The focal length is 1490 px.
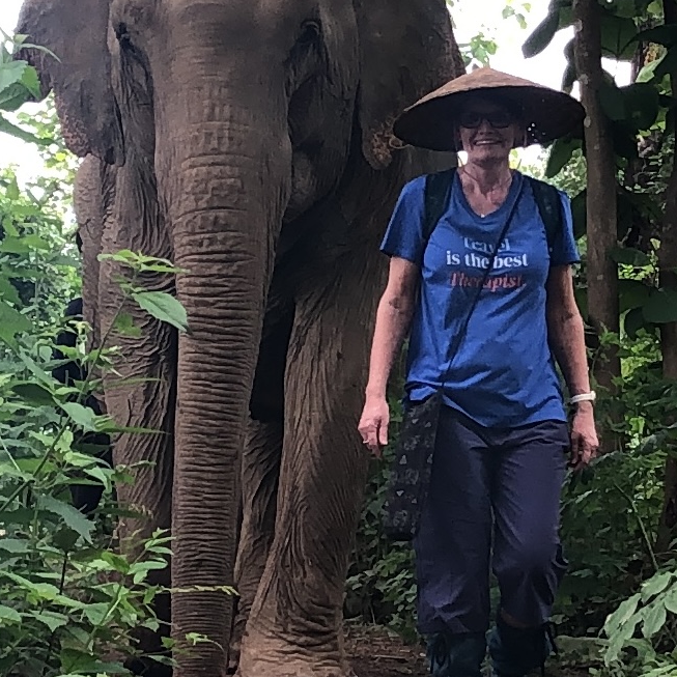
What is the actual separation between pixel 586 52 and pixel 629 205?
2.65 ft

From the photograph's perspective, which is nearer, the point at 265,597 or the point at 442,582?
the point at 442,582

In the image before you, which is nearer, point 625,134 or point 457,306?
point 457,306

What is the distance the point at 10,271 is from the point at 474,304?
1859mm

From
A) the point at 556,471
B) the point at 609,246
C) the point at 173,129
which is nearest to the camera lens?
the point at 556,471

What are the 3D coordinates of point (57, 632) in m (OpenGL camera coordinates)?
(-0.62, -0.65, -3.32)

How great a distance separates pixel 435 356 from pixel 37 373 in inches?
74.7

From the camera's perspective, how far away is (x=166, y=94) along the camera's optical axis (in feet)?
19.3

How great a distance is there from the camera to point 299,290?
6880 millimetres

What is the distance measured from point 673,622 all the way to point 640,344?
11.9ft

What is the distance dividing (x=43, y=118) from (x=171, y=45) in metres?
9.69

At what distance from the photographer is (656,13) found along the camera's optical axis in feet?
27.8

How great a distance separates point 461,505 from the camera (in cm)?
477

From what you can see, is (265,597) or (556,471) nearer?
(556,471)

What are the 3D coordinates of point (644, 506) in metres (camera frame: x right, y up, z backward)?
(1.30, -0.71, -6.38)

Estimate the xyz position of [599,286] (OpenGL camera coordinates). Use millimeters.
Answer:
(1204, 239, -6871)

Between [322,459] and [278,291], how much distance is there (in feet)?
3.09

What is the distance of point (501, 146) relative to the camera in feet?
15.8

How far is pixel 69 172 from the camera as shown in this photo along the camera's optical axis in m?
17.3

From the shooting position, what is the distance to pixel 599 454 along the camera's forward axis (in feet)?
20.5

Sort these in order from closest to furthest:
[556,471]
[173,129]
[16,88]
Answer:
1. [16,88]
2. [556,471]
3. [173,129]

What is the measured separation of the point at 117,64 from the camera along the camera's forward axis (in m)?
6.41

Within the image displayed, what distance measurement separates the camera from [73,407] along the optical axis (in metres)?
3.15
